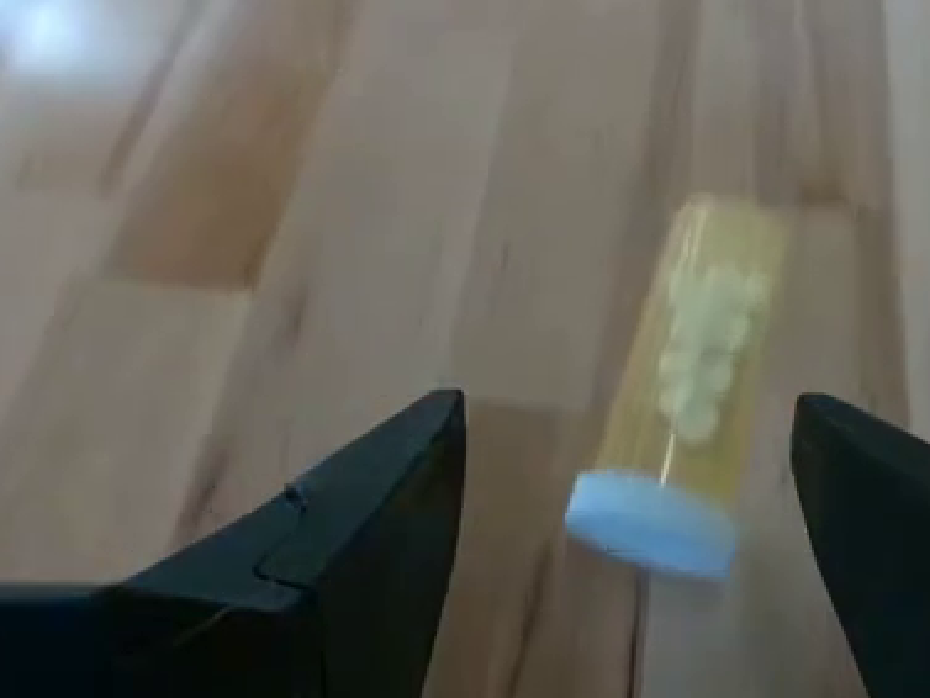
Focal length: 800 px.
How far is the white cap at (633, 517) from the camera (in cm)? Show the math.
Actual size ≈ 2.6 cm
Endpoints: (573, 496), (731, 552)
Size in pixels = √((731 − 573)² + (552 − 496)²) = 168 px
Distance = focal length × actual size ÷ size in pixels = 800 × 2.6 ÷ 168 = 12.4 cm
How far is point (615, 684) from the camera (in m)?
0.13
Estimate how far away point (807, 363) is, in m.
0.15
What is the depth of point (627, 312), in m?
0.16
